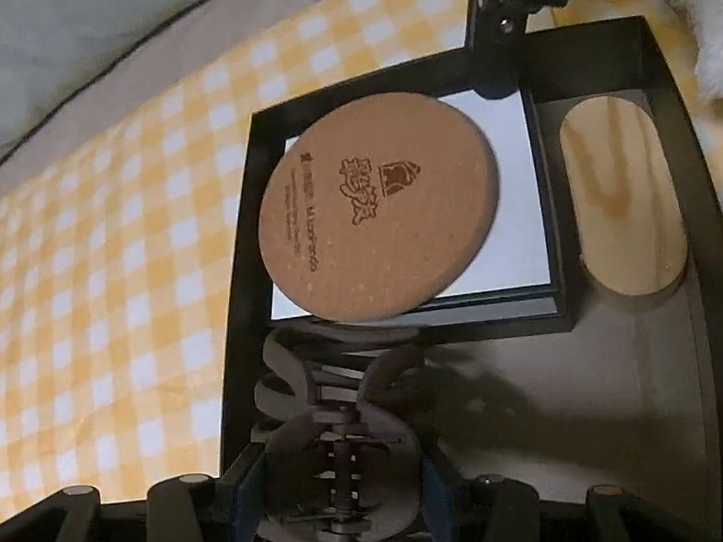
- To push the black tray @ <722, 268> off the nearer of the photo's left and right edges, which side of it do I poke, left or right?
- left
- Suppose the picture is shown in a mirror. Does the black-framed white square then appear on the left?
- yes
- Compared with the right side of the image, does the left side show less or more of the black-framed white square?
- less
